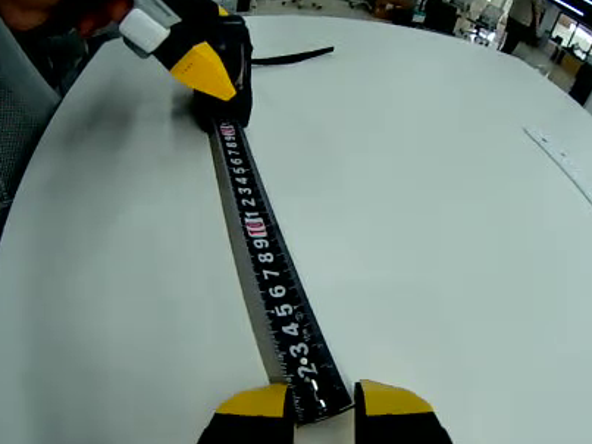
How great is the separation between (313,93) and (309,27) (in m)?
0.286

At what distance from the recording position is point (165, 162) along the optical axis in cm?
21.3

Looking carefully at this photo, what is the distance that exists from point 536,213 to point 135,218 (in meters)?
0.316

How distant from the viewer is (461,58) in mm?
510

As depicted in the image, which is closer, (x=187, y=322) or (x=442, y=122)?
(x=187, y=322)

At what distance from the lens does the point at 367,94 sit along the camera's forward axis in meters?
0.310

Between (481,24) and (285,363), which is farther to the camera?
(481,24)

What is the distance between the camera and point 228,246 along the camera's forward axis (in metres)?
0.170

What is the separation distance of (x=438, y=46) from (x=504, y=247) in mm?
548

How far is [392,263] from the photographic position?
0.561 feet

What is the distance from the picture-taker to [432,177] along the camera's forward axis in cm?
22.8

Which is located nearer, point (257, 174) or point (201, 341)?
point (201, 341)

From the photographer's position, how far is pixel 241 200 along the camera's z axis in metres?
0.176

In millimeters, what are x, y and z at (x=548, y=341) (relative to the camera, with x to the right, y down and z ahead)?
(160, 76, 139)

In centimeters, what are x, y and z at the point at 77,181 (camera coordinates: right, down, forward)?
(-16.9, -3.3, 19.6)

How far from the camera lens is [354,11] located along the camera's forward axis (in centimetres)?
351.8

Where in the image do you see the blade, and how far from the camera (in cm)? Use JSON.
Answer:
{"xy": [263, 259], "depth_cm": 15.2}

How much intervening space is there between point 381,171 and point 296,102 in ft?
0.374
